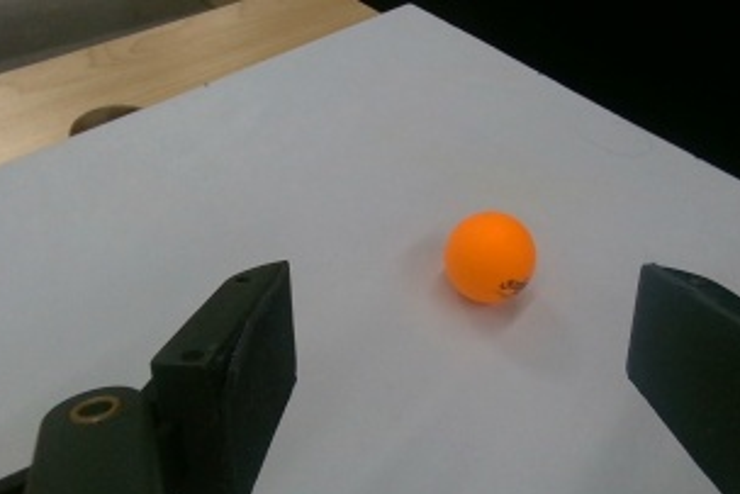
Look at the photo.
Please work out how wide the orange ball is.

3.8 cm

